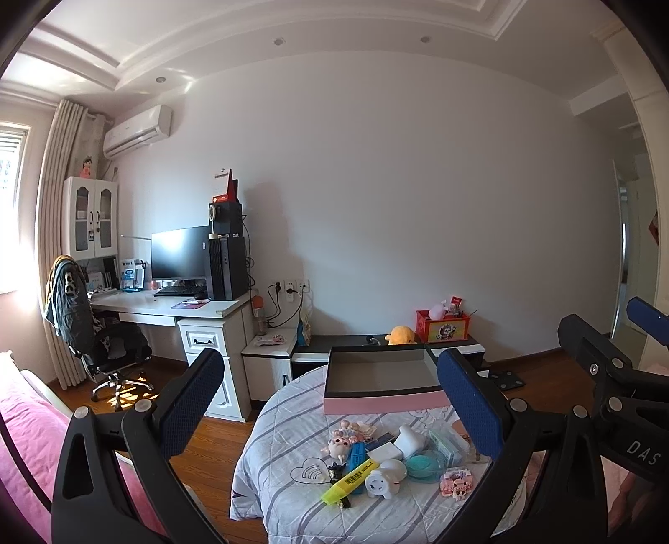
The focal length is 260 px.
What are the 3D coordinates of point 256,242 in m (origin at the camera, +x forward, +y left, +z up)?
(1.721, 0.499, 0.227)

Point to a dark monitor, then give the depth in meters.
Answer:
(180, 255), 1.605 meters

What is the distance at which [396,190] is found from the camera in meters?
1.626

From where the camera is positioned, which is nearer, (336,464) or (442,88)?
(336,464)

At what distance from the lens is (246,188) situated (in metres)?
1.683

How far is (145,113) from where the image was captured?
1467mm

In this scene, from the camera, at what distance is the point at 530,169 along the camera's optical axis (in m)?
1.508

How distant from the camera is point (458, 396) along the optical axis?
0.276ft

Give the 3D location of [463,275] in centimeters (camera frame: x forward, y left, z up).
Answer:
(166.1, -96.3, -0.4)

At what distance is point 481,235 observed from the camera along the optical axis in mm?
1618

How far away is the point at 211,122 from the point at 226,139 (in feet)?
0.814

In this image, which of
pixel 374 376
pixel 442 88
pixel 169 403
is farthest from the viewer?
pixel 442 88

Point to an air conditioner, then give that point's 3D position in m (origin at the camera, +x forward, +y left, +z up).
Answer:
(138, 134), at (1.510, 1.632, 1.211)

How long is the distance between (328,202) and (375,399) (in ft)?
4.577

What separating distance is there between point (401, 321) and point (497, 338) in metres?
0.872

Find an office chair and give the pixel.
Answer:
[96,335]

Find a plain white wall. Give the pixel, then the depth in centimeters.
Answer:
(418, 188), 161.4 centimeters

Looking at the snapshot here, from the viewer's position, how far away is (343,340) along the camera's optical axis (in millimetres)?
1667

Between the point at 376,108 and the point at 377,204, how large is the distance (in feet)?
2.423

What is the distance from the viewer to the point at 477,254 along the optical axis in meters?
1.635

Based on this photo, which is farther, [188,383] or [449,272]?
[449,272]
